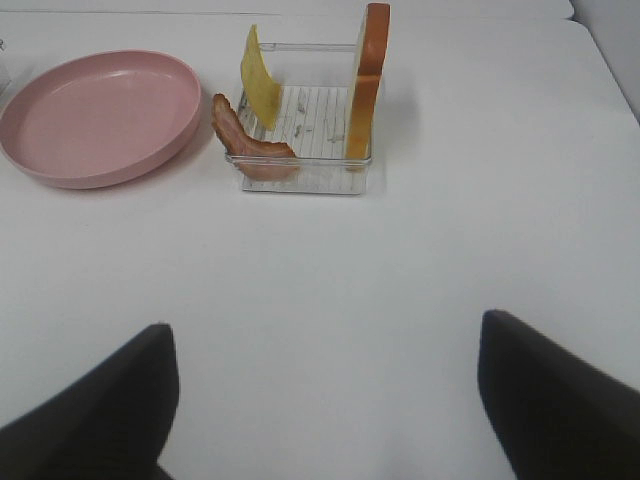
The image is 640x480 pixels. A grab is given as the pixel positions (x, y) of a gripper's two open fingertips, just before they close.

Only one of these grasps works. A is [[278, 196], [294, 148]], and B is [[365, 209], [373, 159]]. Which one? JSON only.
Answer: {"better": "A", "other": "off_balance"}

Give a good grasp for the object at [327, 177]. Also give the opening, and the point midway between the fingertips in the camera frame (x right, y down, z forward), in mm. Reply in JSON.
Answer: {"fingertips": [[275, 197], [293, 147]], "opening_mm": 68, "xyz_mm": [-34, -48, 476]}

